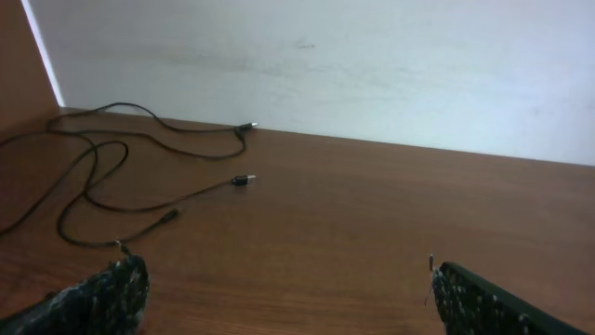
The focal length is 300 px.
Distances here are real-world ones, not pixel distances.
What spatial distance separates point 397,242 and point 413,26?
376mm

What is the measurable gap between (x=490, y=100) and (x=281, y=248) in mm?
495

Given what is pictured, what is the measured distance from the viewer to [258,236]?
354 millimetres

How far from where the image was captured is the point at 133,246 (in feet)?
1.066

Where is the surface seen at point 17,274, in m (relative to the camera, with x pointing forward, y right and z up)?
(0.282, -0.265, -0.101)

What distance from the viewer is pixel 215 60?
579 mm

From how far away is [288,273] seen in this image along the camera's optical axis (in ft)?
1.021

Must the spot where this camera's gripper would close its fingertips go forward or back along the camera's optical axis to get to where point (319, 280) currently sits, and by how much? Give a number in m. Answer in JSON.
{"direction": "forward", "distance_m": 0.211}

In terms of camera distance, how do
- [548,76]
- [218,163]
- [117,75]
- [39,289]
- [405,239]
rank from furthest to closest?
[117,75] > [548,76] > [218,163] > [405,239] > [39,289]

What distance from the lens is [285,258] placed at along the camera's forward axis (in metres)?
0.328

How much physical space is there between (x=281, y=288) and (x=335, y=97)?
1.317ft

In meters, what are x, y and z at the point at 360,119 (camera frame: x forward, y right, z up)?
(0.607, 0.125, 0.098)

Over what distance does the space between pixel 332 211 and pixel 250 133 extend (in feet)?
0.914

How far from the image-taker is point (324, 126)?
2.039 feet

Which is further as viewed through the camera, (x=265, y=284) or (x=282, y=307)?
(x=265, y=284)

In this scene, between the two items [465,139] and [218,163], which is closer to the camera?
[218,163]

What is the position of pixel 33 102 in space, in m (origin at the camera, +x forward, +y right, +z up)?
(0.589, -0.523, 0.129)

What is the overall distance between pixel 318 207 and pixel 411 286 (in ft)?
0.504

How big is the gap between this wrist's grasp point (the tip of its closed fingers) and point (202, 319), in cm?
20.8

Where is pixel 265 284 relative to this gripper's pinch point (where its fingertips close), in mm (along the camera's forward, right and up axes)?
(202, -31, -81)

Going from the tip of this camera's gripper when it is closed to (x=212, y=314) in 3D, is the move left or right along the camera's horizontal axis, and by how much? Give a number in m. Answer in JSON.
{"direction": "left", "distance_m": 0.075}

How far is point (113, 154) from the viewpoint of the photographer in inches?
19.43

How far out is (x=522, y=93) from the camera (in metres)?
0.553

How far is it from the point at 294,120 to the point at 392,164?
0.706ft

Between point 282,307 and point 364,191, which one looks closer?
point 282,307

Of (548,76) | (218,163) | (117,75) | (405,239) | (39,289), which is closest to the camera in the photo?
(39,289)

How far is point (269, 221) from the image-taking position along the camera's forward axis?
1.242 feet
